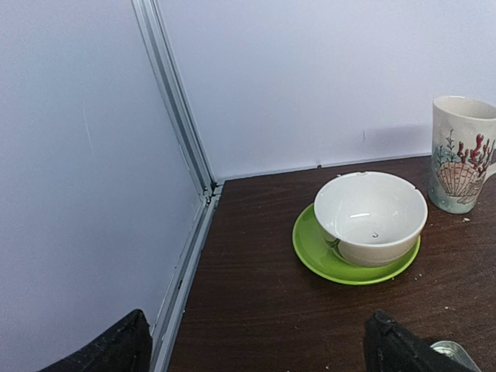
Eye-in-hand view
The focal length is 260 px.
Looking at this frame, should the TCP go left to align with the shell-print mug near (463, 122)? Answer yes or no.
No
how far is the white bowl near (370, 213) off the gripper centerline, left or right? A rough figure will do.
5 inches to the right
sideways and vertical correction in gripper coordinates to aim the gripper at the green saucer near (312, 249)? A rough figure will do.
2 inches to the right, 4 inches down
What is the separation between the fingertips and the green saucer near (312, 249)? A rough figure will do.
8 inches
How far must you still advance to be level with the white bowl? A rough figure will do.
8 inches
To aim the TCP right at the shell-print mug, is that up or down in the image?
Up
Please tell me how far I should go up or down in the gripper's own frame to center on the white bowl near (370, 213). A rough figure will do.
2 inches down
